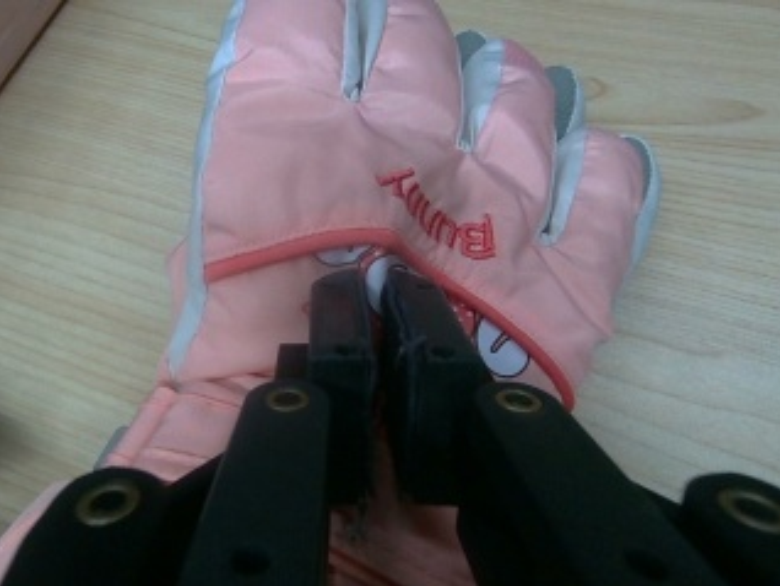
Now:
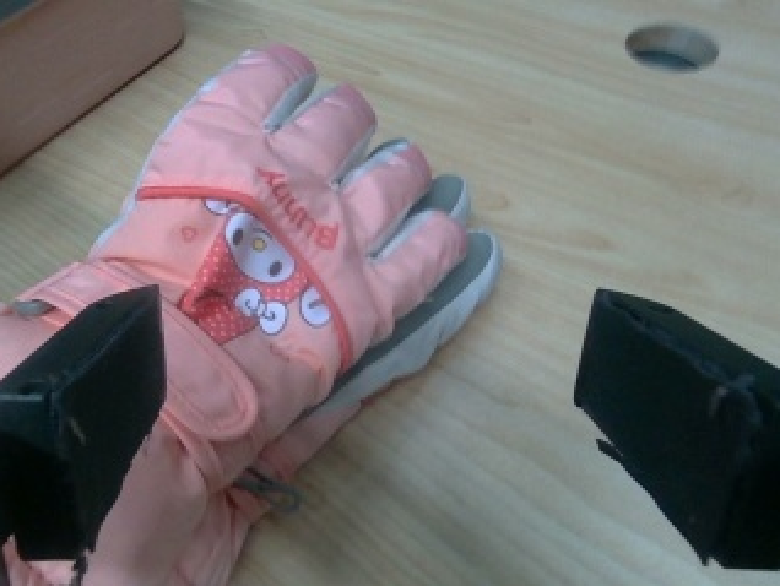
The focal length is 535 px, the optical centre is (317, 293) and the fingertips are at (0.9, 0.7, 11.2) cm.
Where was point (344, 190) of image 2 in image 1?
[476, 146]
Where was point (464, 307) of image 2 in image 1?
[637, 248]
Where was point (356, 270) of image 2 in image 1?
[540, 268]
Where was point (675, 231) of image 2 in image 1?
out of view
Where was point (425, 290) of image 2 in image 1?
[628, 252]
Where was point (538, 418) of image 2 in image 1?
[756, 362]
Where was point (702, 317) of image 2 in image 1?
out of view
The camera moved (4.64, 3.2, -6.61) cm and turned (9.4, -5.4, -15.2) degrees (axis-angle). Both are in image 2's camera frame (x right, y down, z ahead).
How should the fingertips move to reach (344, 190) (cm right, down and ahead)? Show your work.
Match in image 1: (476, 146)
Lens distortion: small
With the camera's turn undone = (476, 146) rotated by (-9.4, 5.4, 15.2) degrees = (550, 286)
Parallax in x = 550 − 344 = 206 px
Pixels from centre = 550 − 317 = 233 px
Depth = (focal length × move right − pixels from centre × move ahead) / parallax = (535 × 4.64 − 233 × (-6.61)) / 206 = (2482.4 − (-1540.13)) / 206 = 4022.53 / 206 = 19.5 cm
Right of the camera = (x − centre x) × depth / focal length = (344 − 317) × 19.5 / 535 = 1.0 cm
Down from the camera = (y − centre y) × depth / focal length = (190 − 293) × 19.5 / 535 = -3.8 cm
Offset = (right, down, depth) − fingertips = (1.0, -3.8, 19.5) − (0.9, 0.7, 11.2) = (0.1, -4.5, 8.3) cm
Between the fingers? no
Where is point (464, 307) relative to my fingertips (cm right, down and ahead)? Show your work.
Match in image 1: (637, 248)
Lens distortion: small
With the camera's turn undone = (637, 248) rotated by (-9.4, 5.4, 15.2) degrees = (703, 434)
Parallax in x = 703 − 464 = 239 px
Pixels from centre = 703 − 317 = 386 px
Depth = (focal length × move right − pixels from centre × move ahead) / parallax = (535 × 4.64 − 386 × (-6.61)) / 239 = (2482.4 − (-2551.46)) / 239 = 5033.86 / 239 = 21.1 cm
Right of the camera = (x − centre x) × depth / focal length = (464 − 317) × 21.1 / 535 = 5.8 cm
Down from the camera = (y − centre y) × depth / focal length = (307 − 293) × 21.1 / 535 = 0.6 cm
Offset = (right, down, depth) − fingertips = (5.8, 0.6, 21.1) − (0.9, 0.7, 11.2) = (4.9, -0.1, 9.9) cm
Between the fingers? no
